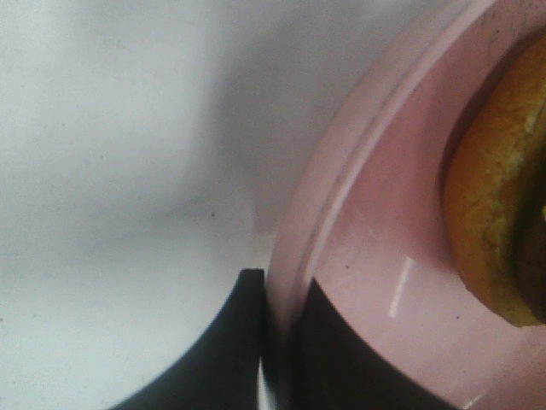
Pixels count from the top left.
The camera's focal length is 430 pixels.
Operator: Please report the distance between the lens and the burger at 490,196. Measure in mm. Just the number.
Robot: 113
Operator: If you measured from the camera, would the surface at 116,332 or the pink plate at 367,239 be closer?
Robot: pink plate at 367,239
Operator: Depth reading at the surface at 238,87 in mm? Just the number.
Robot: 127
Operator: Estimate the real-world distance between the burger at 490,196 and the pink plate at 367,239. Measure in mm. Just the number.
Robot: 34
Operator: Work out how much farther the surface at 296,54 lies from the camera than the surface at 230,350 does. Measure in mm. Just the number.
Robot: 53
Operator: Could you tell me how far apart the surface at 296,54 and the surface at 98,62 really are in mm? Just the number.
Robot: 56
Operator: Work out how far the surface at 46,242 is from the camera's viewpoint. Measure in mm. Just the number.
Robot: 124
